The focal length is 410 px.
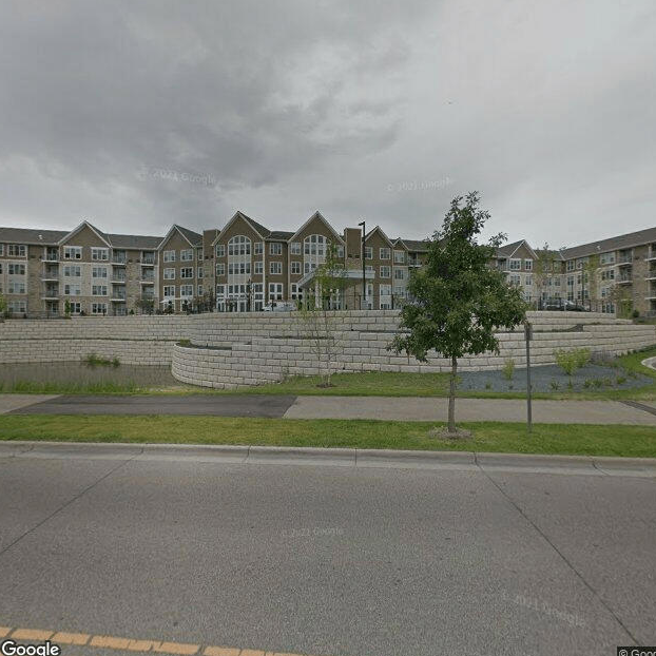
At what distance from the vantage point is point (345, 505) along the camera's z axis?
492 centimetres

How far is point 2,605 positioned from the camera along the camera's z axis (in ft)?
10.1

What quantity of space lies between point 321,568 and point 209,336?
25233 millimetres

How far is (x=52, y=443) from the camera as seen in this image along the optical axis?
7315 mm

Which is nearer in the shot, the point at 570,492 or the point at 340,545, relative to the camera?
the point at 340,545

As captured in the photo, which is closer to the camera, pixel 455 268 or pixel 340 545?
pixel 340 545

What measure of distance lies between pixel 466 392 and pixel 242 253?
4731cm

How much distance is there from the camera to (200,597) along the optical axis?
319 centimetres

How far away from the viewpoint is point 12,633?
280 cm

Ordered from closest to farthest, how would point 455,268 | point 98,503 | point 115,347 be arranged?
point 98,503 → point 455,268 → point 115,347

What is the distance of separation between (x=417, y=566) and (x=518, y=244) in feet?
253

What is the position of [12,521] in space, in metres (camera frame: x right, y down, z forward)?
(-3.45, 2.11, 4.50)

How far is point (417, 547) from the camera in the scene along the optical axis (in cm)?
393

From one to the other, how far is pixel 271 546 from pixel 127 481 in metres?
2.89

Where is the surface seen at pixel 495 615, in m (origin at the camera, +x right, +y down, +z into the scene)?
(1.22, 2.10, 2.97)

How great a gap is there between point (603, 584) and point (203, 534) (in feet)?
12.0

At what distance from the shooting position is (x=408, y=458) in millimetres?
6695

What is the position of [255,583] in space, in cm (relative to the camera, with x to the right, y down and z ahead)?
(-59, 209, 335)

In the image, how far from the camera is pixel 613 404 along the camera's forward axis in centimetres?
1082

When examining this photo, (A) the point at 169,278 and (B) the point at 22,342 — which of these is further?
(A) the point at 169,278

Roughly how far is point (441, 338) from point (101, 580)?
6.24 metres

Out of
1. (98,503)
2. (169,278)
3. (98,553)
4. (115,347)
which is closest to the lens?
(98,553)

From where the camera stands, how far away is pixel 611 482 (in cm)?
569
